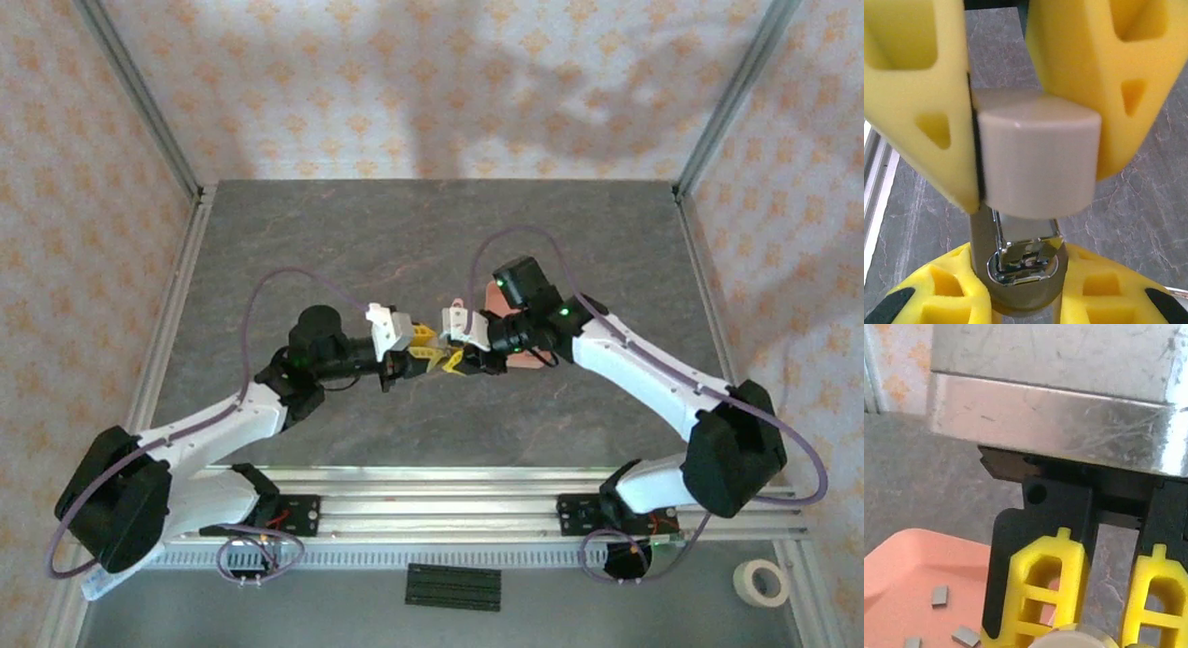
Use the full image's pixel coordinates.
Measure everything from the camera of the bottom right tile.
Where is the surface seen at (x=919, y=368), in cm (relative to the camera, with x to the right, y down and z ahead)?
(-18.8, -20.9, 79.8)

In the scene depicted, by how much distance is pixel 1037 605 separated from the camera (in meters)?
0.126

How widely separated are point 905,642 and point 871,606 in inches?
2.36

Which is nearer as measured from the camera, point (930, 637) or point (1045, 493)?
point (1045, 493)

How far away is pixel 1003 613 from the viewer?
4.82 inches

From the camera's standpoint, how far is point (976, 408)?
68mm

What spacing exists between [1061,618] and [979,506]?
1.377 ft

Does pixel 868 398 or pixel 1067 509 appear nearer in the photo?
pixel 1067 509

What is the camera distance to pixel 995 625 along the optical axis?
0.404ft

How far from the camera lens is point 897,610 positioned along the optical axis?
389mm

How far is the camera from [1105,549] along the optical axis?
446 mm

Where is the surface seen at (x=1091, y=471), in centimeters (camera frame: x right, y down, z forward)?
(1.9, -0.4, 12.3)

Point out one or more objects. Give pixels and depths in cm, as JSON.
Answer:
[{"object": "tiny grey staples", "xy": [937, 596], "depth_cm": 39.5}]

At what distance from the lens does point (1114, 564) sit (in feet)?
1.393

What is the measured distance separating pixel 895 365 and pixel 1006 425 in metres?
0.807

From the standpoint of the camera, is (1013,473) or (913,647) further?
(913,647)

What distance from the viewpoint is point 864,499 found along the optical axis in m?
0.558

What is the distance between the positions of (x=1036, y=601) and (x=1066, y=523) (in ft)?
0.082
